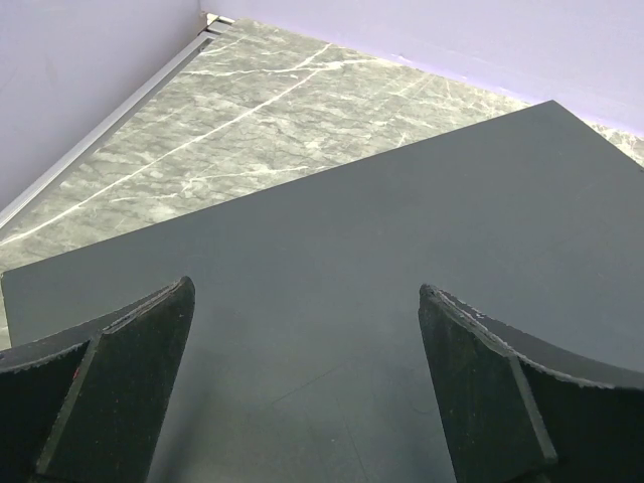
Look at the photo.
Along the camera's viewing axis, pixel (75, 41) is 322 millimetres out.
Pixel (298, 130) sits 357 millimetres from the camera.
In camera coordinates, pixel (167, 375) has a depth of 126 millimetres.
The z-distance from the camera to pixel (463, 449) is 103 millimetres.
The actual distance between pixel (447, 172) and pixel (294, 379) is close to 183 millimetres.
